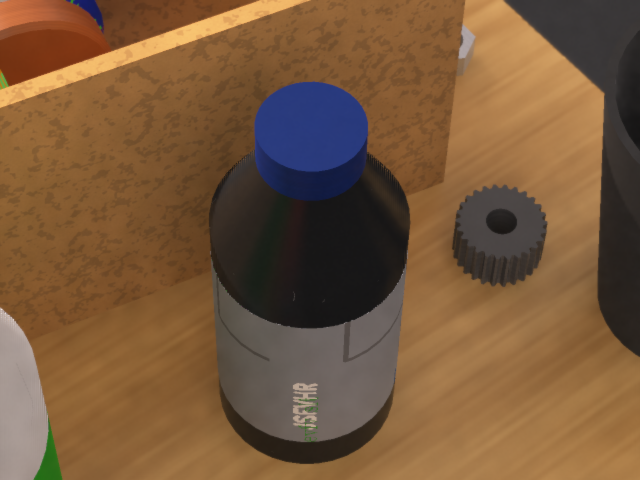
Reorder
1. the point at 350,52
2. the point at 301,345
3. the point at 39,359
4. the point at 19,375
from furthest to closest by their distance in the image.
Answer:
the point at 39,359, the point at 350,52, the point at 301,345, the point at 19,375

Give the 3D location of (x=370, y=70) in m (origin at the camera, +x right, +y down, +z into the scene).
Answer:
(0.016, -0.053, 0.569)

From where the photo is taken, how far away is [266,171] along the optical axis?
48.1 cm

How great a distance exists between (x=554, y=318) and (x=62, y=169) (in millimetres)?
177

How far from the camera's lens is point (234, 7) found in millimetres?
682

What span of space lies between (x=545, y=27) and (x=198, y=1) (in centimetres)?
115.9

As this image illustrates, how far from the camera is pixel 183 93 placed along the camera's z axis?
536 mm

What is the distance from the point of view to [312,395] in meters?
0.542

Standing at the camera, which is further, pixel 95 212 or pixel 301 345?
pixel 95 212

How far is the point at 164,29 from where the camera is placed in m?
0.675

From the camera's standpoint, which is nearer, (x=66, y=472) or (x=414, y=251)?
(x=66, y=472)

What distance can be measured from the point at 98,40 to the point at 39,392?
0.195m

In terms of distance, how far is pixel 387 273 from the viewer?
50.5 cm

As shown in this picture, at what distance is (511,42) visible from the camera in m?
0.678

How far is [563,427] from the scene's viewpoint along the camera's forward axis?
1.925 ft

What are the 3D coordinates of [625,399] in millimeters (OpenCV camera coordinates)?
(99, 52, 593)

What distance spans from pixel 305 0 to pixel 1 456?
0.572 feet
